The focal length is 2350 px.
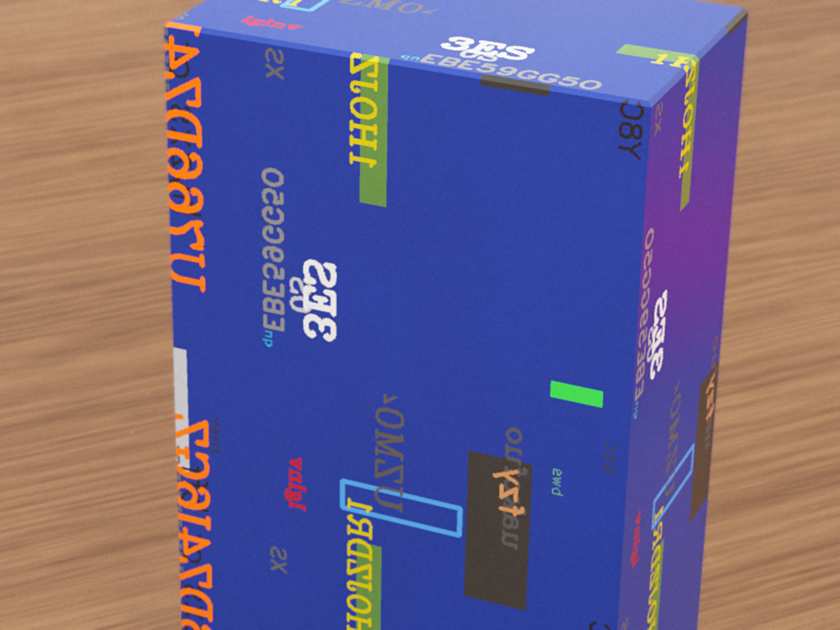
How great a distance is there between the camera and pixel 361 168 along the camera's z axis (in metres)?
0.423

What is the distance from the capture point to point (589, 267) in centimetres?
41.2

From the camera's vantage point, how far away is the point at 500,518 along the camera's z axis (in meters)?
0.441

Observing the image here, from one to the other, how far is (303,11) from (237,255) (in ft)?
0.155

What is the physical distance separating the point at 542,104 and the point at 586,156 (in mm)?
12

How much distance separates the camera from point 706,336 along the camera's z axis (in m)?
0.461

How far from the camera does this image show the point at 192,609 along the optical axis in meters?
0.481

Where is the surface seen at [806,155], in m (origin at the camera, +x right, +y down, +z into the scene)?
(0.135, -0.056, 0.822)

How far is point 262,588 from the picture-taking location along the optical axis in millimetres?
471

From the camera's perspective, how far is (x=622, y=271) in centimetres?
41.0

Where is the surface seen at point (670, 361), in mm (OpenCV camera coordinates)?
(47, 9, 439)

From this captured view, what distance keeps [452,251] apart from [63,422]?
0.240 metres

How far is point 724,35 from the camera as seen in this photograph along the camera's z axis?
0.430 meters

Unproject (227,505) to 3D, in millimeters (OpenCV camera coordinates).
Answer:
(-38, 38, 466)

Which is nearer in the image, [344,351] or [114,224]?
[344,351]

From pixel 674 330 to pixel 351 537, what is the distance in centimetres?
7.6

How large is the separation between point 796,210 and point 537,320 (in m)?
0.373

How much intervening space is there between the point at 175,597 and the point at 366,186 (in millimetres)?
168

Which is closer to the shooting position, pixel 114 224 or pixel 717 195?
pixel 717 195

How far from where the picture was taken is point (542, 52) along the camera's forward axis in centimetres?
41.7
